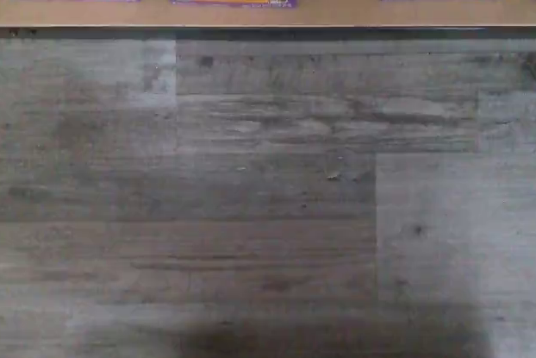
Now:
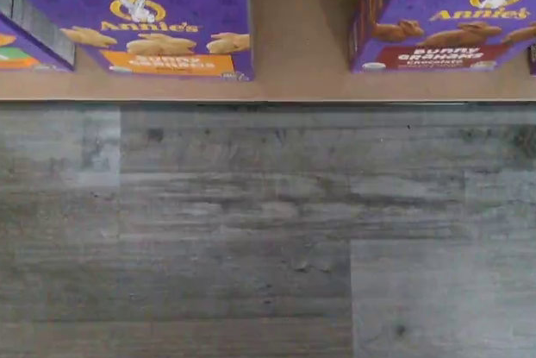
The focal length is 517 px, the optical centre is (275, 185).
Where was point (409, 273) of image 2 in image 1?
[427, 182]
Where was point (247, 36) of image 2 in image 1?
out of view
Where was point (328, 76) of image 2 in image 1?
[360, 4]
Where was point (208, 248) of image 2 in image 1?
[253, 159]
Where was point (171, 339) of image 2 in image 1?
[222, 236]
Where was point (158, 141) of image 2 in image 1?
[208, 66]
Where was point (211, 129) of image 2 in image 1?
[255, 56]
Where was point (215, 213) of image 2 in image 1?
[258, 130]
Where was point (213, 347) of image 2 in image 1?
[257, 243]
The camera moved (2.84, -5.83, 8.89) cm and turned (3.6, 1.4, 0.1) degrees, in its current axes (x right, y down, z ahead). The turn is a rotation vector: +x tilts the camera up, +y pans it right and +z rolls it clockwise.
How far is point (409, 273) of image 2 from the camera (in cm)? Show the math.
Match in image 1: (427, 182)
Lens distortion: small
Corrected for the turn = (427, 182) rotated by (-3.6, -1.4, -0.1) degrees = (414, 214)
Parallax in y = 214 - 273 = -59 px
Pixels from centre = 214 - 185 = 29 px
Depth = (focal length × move down - pixels from centre × move ahead) / parallax = (517 × (-5.83) - 29 × 8.89) / (-59) = (-3014.11 - 257.81) / (-59) = -3271.92 / (-59) = 55.5 cm
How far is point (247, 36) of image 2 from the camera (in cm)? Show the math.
Match in image 1: out of view, so can't triangulate
Depth ≈ 37.8 cm
